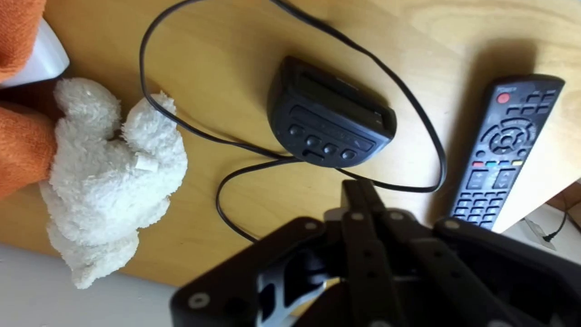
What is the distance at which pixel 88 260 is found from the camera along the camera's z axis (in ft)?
0.92

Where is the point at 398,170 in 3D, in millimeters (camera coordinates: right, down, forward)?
(100, 5, 313)

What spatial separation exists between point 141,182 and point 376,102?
0.614 feet

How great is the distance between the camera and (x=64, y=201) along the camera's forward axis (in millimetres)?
249

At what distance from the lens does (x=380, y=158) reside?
30.4cm

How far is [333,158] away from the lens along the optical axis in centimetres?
25.6

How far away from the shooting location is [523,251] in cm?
10.6

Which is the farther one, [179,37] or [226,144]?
[226,144]

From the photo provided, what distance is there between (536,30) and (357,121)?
0.455 ft

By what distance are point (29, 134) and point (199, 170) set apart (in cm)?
12.9

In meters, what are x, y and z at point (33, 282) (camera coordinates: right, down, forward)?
(-0.306, 0.140, 0.395)

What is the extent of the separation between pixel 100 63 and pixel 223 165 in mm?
125

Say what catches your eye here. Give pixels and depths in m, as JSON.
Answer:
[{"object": "bedside alarm clock radio", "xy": [331, 109], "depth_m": 0.227}, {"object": "long black remote", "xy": [504, 145], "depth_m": 0.264}, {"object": "white plush toy", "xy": [105, 181], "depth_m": 0.221}]

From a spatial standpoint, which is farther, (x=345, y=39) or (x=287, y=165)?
(x=287, y=165)

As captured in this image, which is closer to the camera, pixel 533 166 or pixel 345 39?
pixel 345 39

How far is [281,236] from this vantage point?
0.372 ft

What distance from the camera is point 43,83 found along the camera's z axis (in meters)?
0.25

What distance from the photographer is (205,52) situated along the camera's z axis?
0.24m
